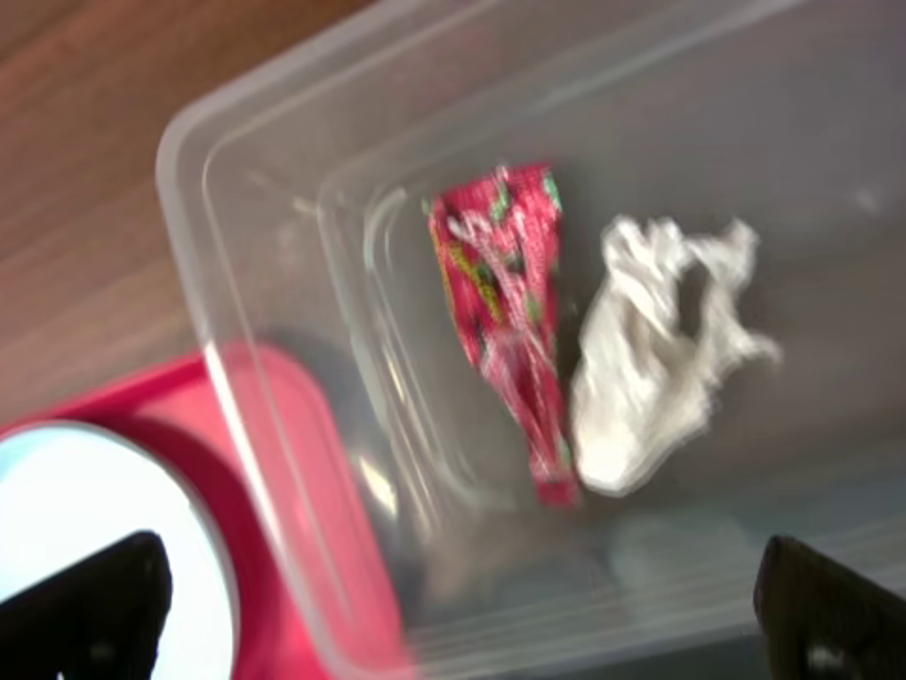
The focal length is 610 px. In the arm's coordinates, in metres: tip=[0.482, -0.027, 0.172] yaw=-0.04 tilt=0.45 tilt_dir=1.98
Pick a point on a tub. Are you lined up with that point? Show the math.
Tub: pixel (886, 225)
Spot straight below the gripper: (543, 416)
Error right in the image ≈ 0.126 m
Error up in the image ≈ 0.075 m
Image right, in the arm's axes = (cos(yaw), sin(yaw)) = (cos(-0.04), sin(-0.04)) = (0.999, -0.040)
Image up, in the arm's axes = (-sin(yaw), cos(yaw)) = (0.040, 0.999)
Move = error right * image right + error up * image up = 0.126 * (0.999, -0.040) + 0.075 * (0.040, 0.999) = (0.129, 0.070) m
Goal = tip + move = (0.482, -0.027) + (0.129, 0.070) = (0.611, 0.043) m
Length of the move = sqrt(0.129^2 + 0.070^2) = 0.147 m
Lined up (within 0.02 m)? 0.147 >= 0.02, so no
